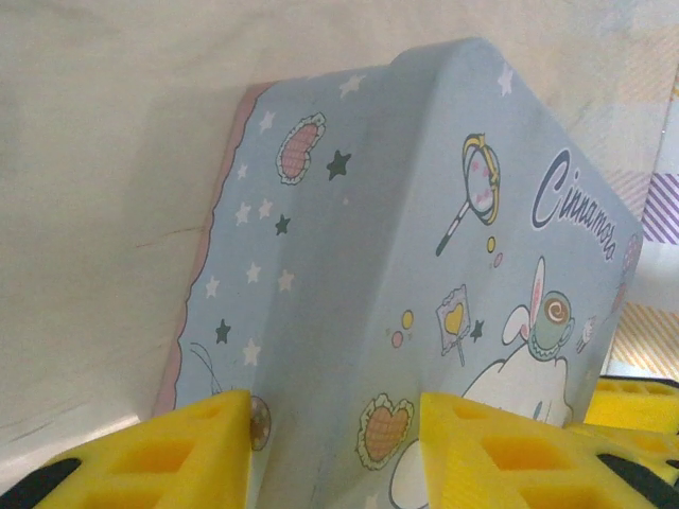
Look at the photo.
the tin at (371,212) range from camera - 7.9 cm
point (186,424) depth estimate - 7.5 cm
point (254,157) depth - 11.2 cm
